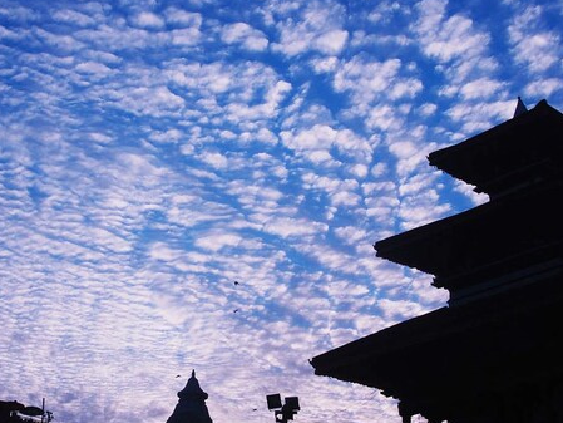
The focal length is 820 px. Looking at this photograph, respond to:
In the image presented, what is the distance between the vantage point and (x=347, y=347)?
2137 centimetres

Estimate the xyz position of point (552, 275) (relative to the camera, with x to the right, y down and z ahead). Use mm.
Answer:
(5911, 1398, 18382)

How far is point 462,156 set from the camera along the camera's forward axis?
23962mm

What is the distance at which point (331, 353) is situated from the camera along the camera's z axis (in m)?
21.7

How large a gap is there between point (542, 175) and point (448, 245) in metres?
3.13

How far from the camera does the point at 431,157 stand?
24688mm

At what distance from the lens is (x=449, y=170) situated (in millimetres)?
24691

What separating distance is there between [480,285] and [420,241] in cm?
200

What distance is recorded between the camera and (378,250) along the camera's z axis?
925 inches

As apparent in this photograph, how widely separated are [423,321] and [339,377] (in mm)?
3496

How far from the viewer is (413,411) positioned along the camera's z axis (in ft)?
71.7

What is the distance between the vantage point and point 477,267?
22.2 m

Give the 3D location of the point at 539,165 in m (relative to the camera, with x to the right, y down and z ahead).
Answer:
(6.93, -1.25, 22.52)

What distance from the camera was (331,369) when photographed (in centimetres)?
2191

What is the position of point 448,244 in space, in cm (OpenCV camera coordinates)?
(451, 88, 2263)
